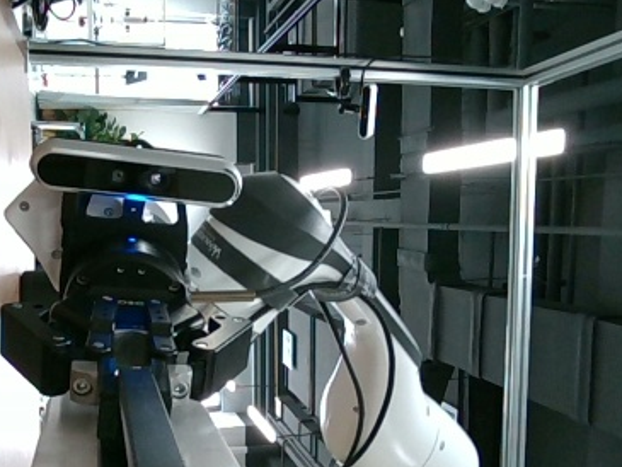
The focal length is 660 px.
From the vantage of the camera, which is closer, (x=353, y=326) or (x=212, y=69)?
(x=353, y=326)

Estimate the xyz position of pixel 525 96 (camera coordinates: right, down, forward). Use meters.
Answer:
(0.499, -0.319, 1.669)

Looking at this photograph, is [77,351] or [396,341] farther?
[396,341]

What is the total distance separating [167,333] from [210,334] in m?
0.06

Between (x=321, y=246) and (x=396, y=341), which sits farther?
(x=396, y=341)

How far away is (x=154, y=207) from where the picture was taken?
329mm

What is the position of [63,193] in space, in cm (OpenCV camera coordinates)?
(-12.5, -2.1, 32.6)

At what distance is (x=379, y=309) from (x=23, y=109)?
0.93 m

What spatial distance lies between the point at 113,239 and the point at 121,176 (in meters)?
0.04

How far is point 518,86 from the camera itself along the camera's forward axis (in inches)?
65.61

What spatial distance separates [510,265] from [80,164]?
153.1 cm

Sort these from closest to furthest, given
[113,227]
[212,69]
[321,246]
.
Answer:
1. [113,227]
2. [321,246]
3. [212,69]

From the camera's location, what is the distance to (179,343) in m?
0.32

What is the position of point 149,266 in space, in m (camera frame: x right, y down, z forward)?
(-0.077, 0.016, 0.310)

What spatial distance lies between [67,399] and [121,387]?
0.08 meters

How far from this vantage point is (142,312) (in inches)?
11.77

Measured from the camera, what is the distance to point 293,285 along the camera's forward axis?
1.892 ft

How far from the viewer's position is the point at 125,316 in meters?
0.29

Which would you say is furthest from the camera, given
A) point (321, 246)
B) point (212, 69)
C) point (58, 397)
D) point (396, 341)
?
point (212, 69)

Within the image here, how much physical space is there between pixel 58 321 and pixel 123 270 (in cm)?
3.8

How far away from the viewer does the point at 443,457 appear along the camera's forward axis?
68.5 cm

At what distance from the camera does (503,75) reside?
1.65 m

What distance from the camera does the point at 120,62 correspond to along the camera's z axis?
1.37 meters
